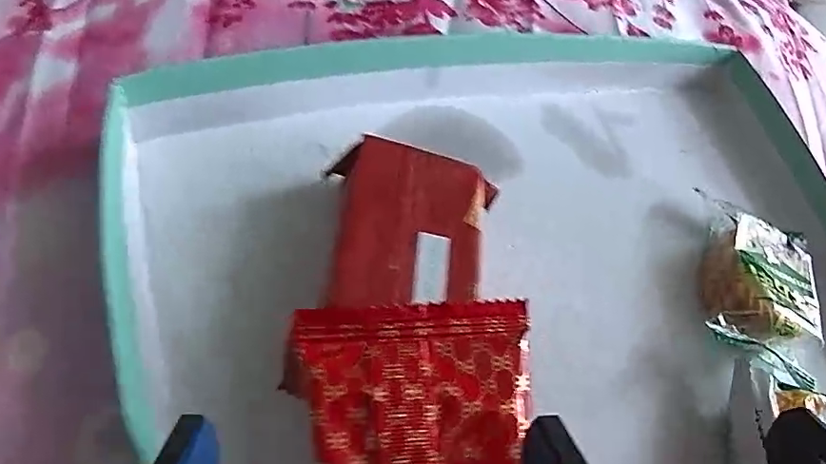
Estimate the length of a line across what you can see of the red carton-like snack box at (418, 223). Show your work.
Real span: about 4.1 cm
Endpoints: (339, 221), (481, 226)
Span in pixels = sqrt((481 - 339)^2 + (226 - 221)^2) = 142 px
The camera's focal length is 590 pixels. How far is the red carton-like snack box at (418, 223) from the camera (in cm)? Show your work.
Depth = focal length * real span / span in pixels = 590 * 4.1 / 142 = 17.0 cm
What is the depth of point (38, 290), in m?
0.164
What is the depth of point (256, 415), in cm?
16.0
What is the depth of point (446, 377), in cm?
14.4
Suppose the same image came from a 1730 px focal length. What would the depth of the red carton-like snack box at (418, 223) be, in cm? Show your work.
Depth = focal length * real span / span in pixels = 1730 * 4.1 / 142 = 50.0 cm
